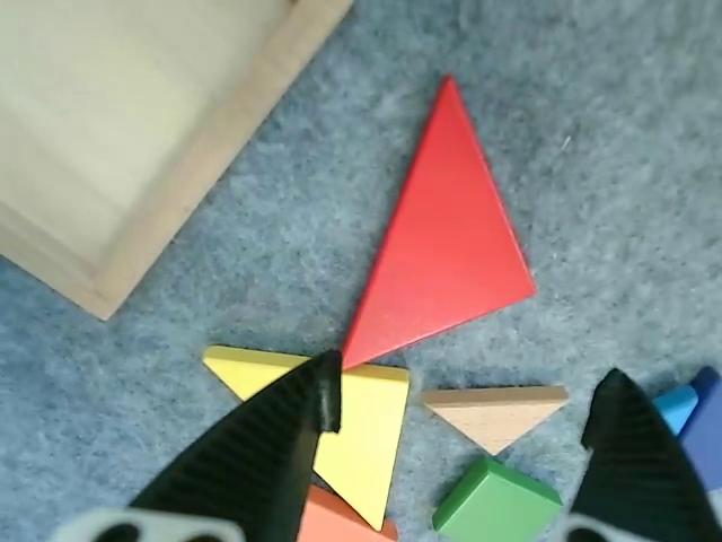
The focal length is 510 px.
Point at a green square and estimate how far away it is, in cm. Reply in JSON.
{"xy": [493, 501], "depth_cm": 18.8}
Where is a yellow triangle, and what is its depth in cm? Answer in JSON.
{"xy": [355, 424], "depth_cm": 17.5}
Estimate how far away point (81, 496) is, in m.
0.201
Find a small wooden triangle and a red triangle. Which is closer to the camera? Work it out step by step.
Small wooden triangle: at (496, 410), depth ≈ 17.1 cm
Red triangle: at (446, 242), depth ≈ 15.0 cm
Comparison: 15.0 < 17.1
Answer: red triangle
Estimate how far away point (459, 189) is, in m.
0.144
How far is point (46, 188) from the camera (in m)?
0.151
